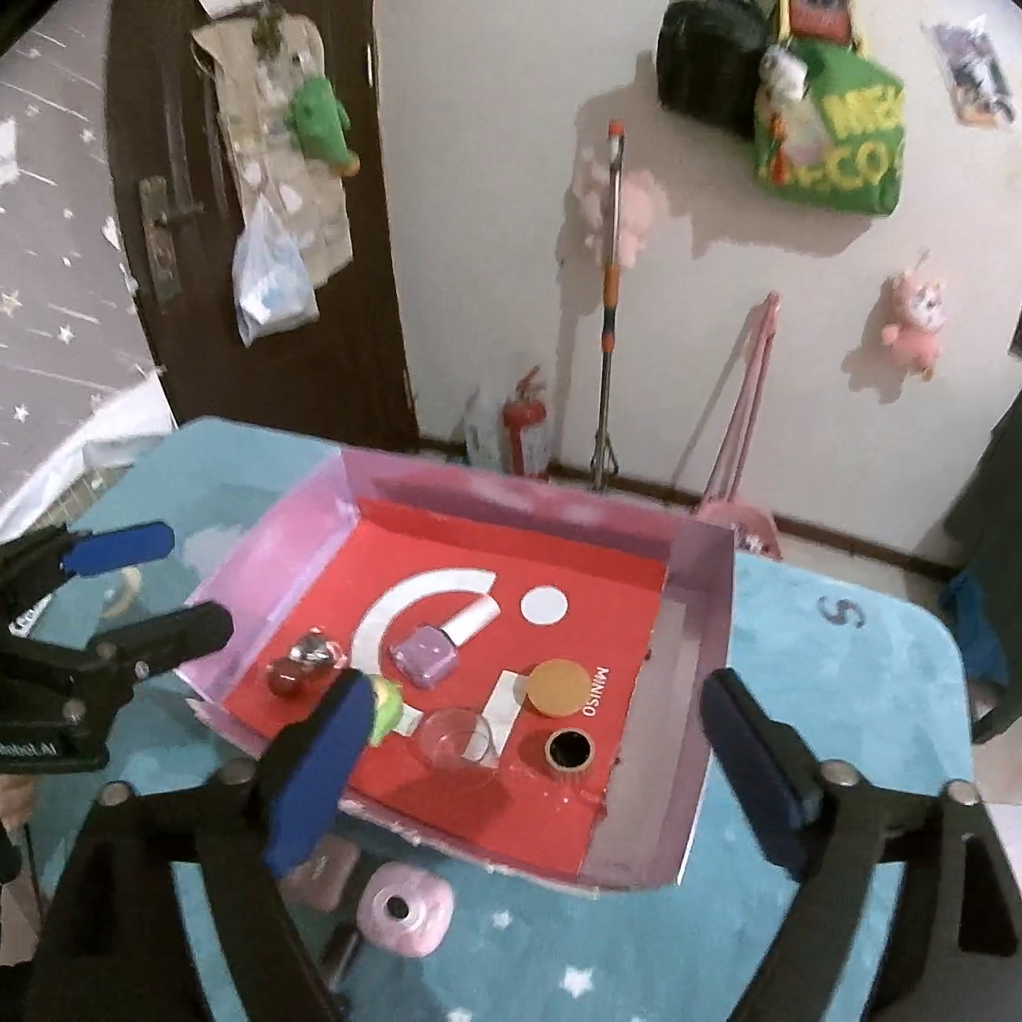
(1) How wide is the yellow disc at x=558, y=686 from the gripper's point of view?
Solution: About 3.7 cm, judging by the image.
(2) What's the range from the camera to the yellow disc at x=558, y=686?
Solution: Maybe 27.4 cm.
